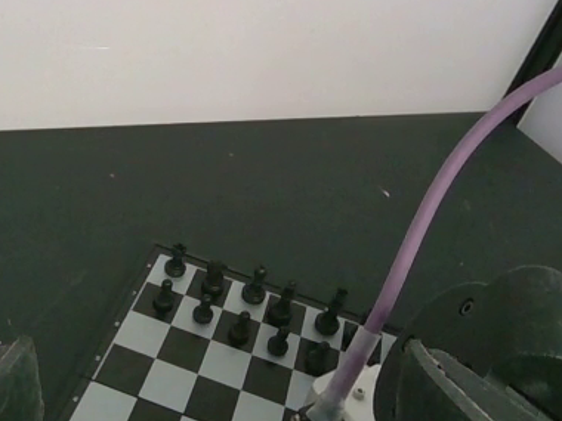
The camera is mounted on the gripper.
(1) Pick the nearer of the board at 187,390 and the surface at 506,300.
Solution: the surface at 506,300
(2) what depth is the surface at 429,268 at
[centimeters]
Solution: about 57.9 cm
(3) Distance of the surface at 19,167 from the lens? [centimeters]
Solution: about 53.2 cm
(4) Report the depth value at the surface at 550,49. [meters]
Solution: about 0.850 m
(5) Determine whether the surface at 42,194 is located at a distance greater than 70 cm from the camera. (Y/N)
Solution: N
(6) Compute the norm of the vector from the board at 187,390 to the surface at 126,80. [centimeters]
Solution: about 36.3 cm
